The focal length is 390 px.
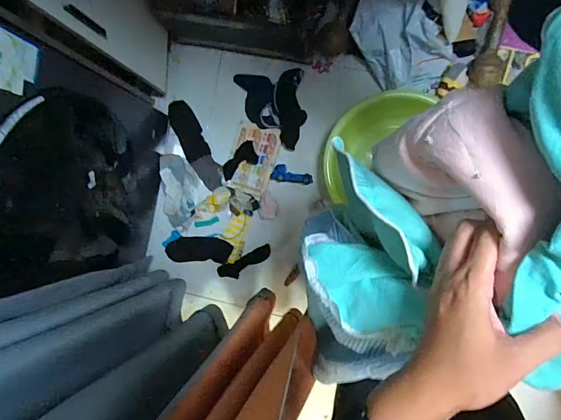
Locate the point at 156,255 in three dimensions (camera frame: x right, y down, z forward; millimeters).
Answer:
(-399, 147, 1266)

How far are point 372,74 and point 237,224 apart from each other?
635mm

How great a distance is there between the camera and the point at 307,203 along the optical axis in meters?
1.240

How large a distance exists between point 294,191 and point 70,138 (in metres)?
0.646

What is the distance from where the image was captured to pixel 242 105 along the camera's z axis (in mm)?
1285

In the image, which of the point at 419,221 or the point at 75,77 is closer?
the point at 419,221

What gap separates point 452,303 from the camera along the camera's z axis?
0.943ft

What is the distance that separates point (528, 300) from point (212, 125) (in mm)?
1145

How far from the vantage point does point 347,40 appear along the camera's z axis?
47.91 inches

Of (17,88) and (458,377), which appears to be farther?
(17,88)

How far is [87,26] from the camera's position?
33.33 inches

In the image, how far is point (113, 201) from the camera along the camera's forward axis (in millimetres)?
1170

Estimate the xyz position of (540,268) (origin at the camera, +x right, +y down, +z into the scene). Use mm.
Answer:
(172, 39, 261)

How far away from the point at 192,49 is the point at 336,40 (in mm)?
463

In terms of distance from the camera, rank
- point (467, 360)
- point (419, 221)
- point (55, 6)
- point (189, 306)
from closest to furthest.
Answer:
point (467, 360)
point (419, 221)
point (55, 6)
point (189, 306)

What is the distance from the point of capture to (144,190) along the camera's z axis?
125.0cm

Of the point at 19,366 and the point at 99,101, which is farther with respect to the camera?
the point at 99,101

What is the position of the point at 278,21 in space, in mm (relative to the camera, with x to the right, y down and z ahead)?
(-5, -563, 1178)

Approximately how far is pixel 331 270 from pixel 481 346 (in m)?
0.172

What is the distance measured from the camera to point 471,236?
30.6cm

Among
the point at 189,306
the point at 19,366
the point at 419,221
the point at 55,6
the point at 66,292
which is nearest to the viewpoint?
the point at 419,221

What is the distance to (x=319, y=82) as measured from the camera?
126.3 cm

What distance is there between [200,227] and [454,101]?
1065mm
